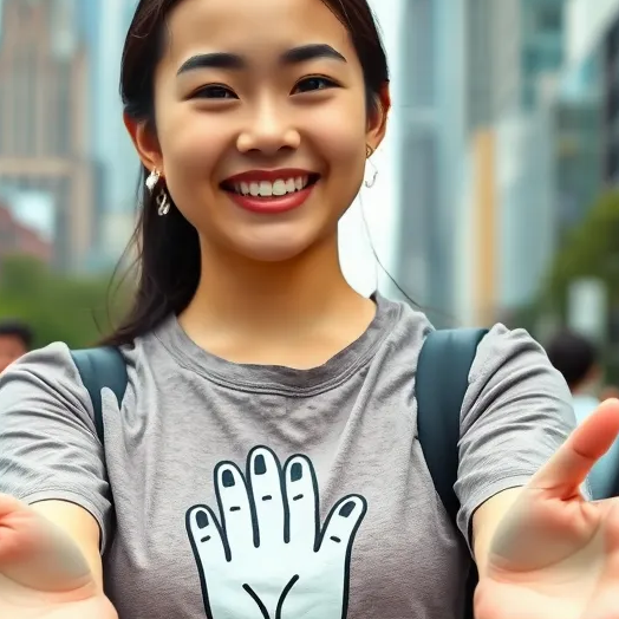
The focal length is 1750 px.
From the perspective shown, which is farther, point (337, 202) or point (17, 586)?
point (337, 202)

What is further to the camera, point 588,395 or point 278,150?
point 588,395

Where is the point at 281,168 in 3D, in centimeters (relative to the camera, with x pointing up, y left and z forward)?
(17, 3, 211)

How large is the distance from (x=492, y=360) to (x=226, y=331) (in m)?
0.35

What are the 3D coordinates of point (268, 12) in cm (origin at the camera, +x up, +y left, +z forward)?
(36, 5, 212)

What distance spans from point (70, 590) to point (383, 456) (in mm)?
435

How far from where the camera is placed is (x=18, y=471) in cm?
195

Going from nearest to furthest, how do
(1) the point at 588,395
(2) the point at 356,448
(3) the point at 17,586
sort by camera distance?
1. (3) the point at 17,586
2. (2) the point at 356,448
3. (1) the point at 588,395

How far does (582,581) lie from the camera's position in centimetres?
173

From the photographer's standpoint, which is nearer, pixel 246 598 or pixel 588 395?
pixel 246 598

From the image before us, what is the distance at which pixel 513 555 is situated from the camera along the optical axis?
1.75 metres

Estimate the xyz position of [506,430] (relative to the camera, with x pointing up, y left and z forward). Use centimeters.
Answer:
(-14, -22, 197)

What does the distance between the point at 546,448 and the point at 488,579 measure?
0.21m

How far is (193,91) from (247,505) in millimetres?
507

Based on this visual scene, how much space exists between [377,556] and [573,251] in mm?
51557

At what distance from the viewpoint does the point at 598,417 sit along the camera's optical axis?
64.2 inches

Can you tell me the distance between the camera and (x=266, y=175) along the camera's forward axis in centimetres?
212

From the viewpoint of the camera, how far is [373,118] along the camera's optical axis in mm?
2298

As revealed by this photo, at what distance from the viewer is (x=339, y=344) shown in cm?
217

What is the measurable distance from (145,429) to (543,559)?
1.84 feet

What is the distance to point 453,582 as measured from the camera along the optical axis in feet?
6.55

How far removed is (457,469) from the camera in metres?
2.01

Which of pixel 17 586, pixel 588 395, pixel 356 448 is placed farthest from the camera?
pixel 588 395
